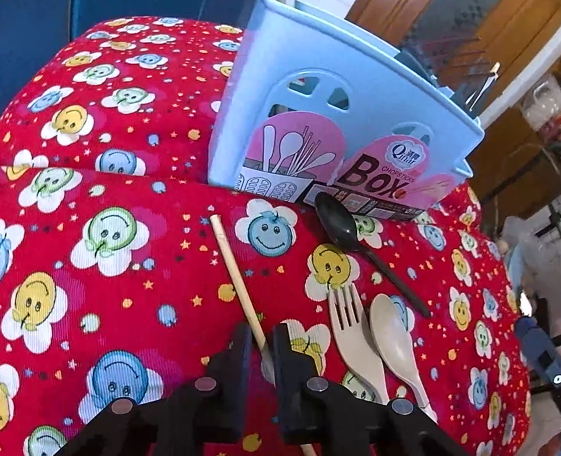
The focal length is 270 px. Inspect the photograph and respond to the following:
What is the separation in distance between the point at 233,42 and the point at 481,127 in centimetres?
29.4

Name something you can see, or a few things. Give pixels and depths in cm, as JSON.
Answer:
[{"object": "beige fork", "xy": [351, 334], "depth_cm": 13.9}, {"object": "wooden chopstick", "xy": [235, 272], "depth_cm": 13.0}, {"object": "black spoon", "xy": [336, 228], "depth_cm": 15.9}, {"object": "light blue utensil box", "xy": [340, 135], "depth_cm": 13.1}, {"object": "beige spoon", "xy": [393, 338], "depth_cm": 14.1}]

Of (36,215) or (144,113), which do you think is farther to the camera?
(144,113)

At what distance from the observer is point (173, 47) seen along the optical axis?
237 millimetres

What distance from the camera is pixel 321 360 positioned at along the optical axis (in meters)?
0.126

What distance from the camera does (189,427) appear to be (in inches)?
2.09

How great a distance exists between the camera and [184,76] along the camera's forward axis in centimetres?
20.9

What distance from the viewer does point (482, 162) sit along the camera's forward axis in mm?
1025

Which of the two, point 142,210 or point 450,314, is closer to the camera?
point 142,210

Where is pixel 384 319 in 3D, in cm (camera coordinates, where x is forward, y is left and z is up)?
(14.3, -6.1, -5.1)

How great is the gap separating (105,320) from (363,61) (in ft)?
0.518

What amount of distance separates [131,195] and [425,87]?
0.530 feet

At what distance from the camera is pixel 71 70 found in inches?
6.44

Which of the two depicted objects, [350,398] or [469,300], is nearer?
[350,398]

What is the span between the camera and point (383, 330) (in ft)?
0.458

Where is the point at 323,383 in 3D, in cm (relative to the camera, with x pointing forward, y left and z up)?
(7.6, -1.4, -4.9)

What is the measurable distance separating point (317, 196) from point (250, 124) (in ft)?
0.194

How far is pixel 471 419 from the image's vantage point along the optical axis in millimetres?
137
